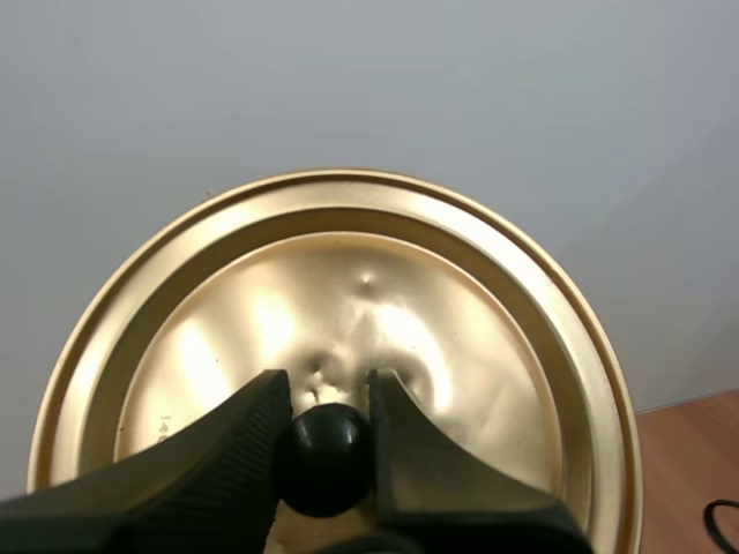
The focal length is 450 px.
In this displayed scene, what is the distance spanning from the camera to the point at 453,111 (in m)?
0.340

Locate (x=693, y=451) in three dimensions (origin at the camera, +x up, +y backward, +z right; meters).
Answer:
(-0.232, -0.585, 0.416)

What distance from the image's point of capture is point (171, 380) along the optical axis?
14.0cm

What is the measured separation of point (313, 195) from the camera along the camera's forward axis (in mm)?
144

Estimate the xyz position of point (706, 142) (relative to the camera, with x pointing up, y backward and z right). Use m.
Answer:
(0.126, -0.419, 0.310)

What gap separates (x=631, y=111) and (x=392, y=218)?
1.115 feet

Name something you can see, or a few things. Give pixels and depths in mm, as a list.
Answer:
- lid (346, 289): 147 mm

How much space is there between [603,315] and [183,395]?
48.6 cm

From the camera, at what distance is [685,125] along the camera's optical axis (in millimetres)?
403

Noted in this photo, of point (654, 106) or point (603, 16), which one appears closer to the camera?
point (603, 16)

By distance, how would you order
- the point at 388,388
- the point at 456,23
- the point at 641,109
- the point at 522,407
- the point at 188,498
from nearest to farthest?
the point at 188,498 → the point at 388,388 → the point at 522,407 → the point at 456,23 → the point at 641,109

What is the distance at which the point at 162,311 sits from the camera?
5.55 inches

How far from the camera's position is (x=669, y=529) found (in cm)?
50.1

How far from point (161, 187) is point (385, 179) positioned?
0.232 metres

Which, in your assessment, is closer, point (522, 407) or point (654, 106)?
point (522, 407)

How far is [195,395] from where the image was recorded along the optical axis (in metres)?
0.138

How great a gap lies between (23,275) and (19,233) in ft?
0.106

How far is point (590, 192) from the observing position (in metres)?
0.414
